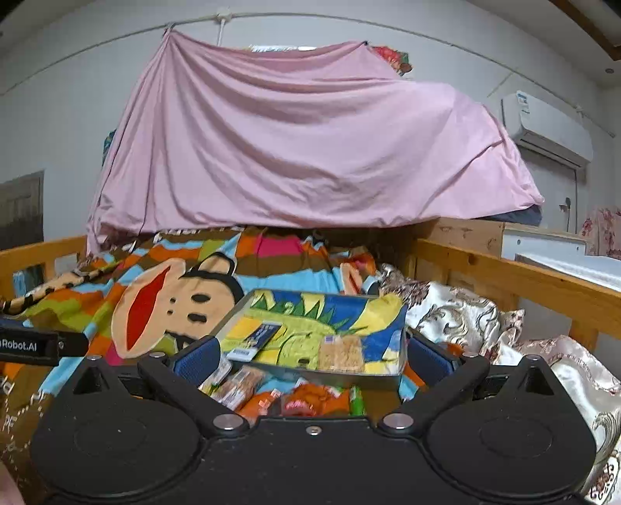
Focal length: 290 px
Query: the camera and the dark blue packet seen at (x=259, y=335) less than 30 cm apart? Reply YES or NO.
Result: NO
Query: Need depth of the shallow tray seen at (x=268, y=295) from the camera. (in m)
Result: 0.687 m
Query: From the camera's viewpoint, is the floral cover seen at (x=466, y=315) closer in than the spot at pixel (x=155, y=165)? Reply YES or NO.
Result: YES
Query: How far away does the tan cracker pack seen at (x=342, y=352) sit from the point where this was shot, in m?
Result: 0.476 m
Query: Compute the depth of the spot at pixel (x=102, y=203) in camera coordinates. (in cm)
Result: 82.5 cm
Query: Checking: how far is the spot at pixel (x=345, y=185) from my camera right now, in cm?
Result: 80.2 cm
